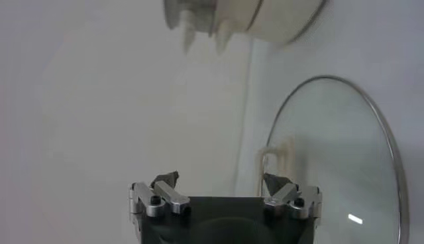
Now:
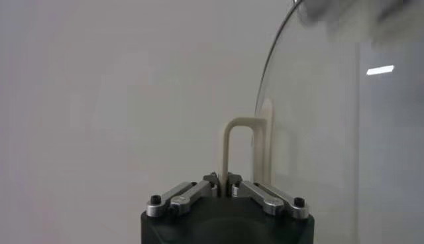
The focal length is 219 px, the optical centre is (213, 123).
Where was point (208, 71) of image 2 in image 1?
[122, 58]
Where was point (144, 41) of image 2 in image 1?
[64, 20]
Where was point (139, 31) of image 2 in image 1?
[61, 10]
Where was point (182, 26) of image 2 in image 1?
[103, 13]
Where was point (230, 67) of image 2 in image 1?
[142, 57]
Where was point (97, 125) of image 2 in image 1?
[4, 92]
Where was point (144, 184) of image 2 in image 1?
[47, 154]
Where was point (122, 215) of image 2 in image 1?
[20, 182]
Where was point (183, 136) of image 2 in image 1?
[92, 112]
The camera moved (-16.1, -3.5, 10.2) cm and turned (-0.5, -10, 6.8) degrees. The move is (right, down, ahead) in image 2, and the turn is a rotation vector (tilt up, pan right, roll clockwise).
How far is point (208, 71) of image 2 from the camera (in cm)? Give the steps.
In image 1: (122, 58)
Lens distortion: small
With the camera's turn undone = (122, 58) rotated by (0.5, 10, -6.8) degrees = (157, 68)
Disparity in x = 157 - 208 = -51 px
Pixels from centre = 157 - 213 = -56 px
Depth = (focal length · move right - pixels from centre · move ahead) / disparity = (219 · (-16.1) - (-56) · 10.2) / (-51) = (-3525.9 - (-571.2)) / (-51) = -2954.7 / (-51) = 57.9 cm
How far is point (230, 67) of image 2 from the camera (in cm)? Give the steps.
In image 1: (142, 57)
Lens distortion: small
With the camera's turn undone = (142, 57) rotated by (0.5, 10, -6.8) degrees = (175, 64)
Disparity in x = 175 - 230 = -55 px
Pixels from centre = 175 - 213 = -38 px
Depth = (focal length · move right - pixels from centre · move ahead) / disparity = (219 · (-16.1) - (-38) · 10.2) / (-55) = (-3525.9 - (-387.6)) / (-55) = -3138.3 / (-55) = 57.1 cm
